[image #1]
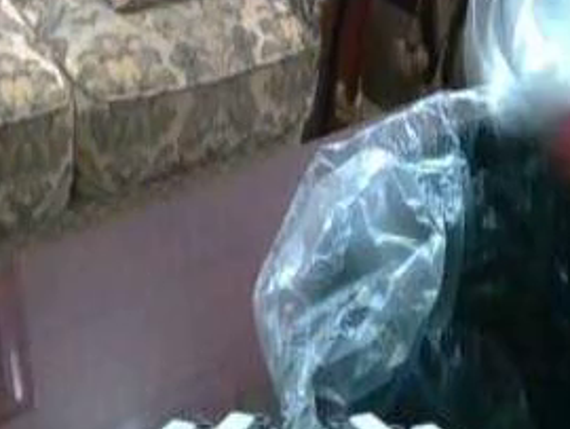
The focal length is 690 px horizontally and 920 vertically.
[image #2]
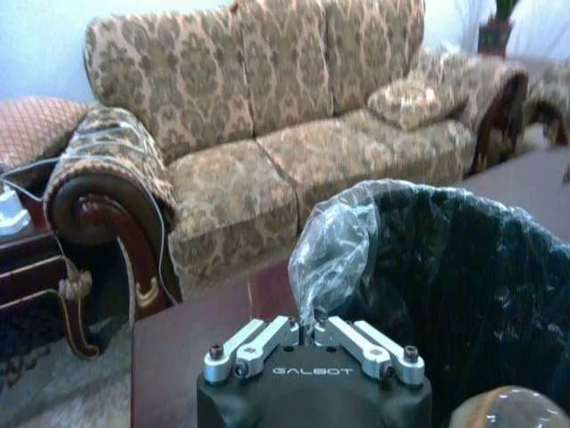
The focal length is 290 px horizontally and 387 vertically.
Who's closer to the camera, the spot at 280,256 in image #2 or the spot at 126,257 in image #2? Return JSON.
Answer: {"answer": "spot at 126,257 in image #2"}
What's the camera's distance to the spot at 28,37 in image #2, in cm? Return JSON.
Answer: {"answer_cm": 140}
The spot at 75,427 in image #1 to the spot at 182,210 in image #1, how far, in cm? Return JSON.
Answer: {"answer_cm": 27}
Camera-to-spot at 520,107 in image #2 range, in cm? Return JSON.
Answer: {"answer_cm": 156}
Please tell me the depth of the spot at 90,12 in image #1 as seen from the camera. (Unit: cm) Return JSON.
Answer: {"answer_cm": 124}
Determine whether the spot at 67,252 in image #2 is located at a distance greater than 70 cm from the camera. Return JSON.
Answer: {"answer": true}
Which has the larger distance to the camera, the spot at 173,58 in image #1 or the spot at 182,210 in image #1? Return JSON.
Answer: {"answer": "spot at 173,58 in image #1"}
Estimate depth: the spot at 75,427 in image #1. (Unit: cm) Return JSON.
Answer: {"answer_cm": 60}
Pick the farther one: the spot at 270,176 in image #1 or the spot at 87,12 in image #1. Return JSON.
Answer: {"answer": "spot at 87,12 in image #1"}
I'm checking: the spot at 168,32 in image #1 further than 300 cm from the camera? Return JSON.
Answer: {"answer": false}
